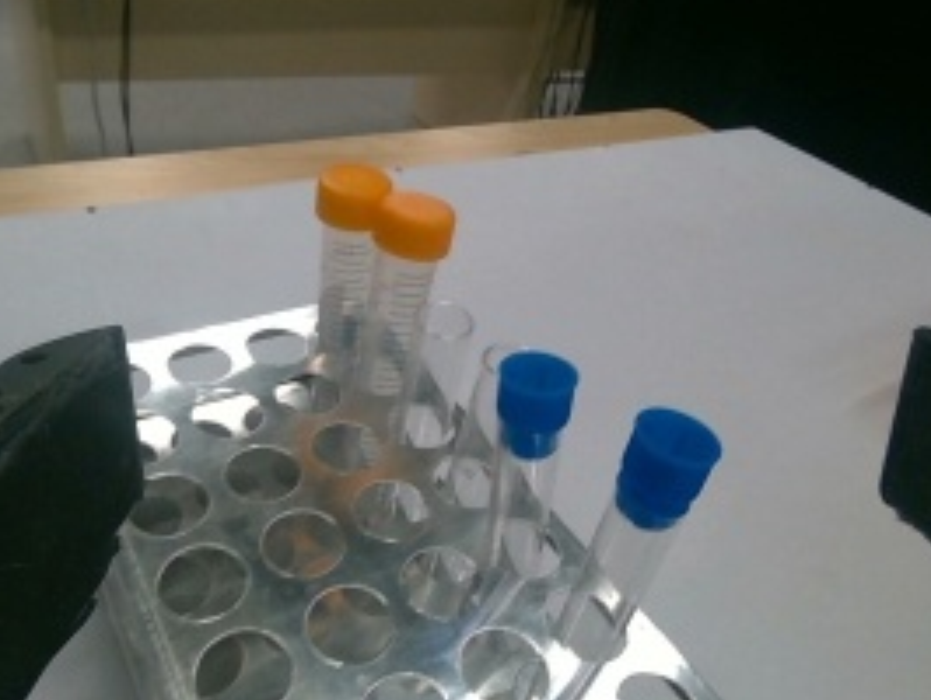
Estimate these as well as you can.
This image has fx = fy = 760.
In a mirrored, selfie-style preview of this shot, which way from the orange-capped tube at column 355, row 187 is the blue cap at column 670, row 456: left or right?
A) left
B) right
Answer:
A
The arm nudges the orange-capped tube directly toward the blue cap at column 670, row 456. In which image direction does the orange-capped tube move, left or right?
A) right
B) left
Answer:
A
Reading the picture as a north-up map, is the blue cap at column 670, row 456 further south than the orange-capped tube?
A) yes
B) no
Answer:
A
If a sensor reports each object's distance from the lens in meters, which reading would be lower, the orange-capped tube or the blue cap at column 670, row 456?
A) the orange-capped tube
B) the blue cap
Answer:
B
